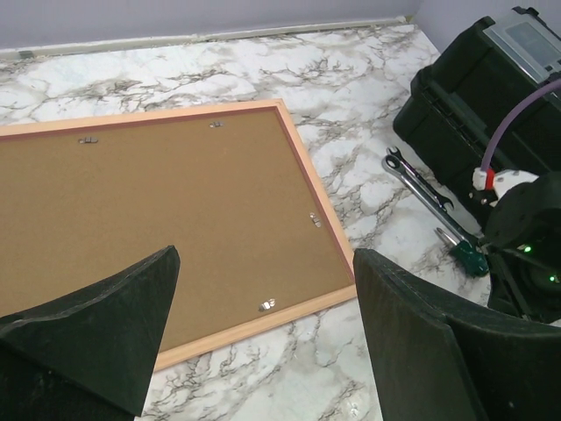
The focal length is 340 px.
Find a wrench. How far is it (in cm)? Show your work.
Location: (392, 164)
Endpoints: (385, 157), (473, 246)
Apparent size = sqrt((473 - 385)**2 + (246 - 157)**2) = 125 px
Physical size ~ 20.2 cm
Distance = focal length * physical size / apparent size = 340 * 20.2 / 125 = 54.9 cm
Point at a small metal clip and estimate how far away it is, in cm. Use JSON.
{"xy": [266, 306], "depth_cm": 41.7}
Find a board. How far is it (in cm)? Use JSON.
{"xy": [216, 181], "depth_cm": 47.5}
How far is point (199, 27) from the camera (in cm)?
61.0
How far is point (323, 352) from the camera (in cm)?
42.0
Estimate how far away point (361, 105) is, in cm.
63.9
